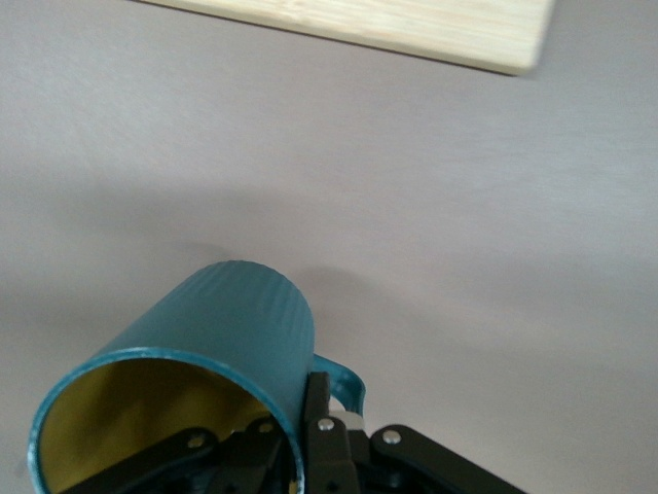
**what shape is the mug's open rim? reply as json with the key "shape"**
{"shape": "round"}

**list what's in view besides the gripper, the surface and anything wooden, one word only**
mug

**Please give distance of the cup at x=207, y=355 from the bamboo cutting board at x=411, y=25. Report lengths in centimeters.**
21.2 cm.

**Compute the norm of the vector from the spot at x=551, y=90 to the spot at x=463, y=206. Report lengths in centimeters.**
8.6 cm.

**How far are the spot at x=535, y=329 and the spot at x=288, y=31 from each other (centimeters)?**
24.8 cm.

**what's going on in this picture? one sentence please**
a black robot gripper is at the rim of a blue mug with a yellowish inside, on a plain light grey surface with the edge of a pale wooden board at the top.

